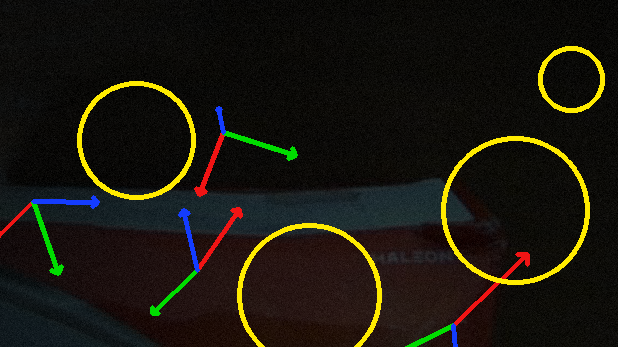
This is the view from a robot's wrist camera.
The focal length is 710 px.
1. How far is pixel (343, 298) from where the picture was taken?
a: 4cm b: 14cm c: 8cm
c
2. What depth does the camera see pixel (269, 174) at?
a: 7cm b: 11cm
b
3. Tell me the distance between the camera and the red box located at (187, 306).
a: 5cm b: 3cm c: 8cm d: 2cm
c
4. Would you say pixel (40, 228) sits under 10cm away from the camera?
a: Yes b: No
a
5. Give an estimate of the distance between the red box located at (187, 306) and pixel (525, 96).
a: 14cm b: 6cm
b
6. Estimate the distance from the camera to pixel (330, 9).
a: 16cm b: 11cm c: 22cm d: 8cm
b
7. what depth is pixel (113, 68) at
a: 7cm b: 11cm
b
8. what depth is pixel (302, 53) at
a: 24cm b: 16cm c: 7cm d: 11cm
d
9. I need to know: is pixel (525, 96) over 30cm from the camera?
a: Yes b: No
b
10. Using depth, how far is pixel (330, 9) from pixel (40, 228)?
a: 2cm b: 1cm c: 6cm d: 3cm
c
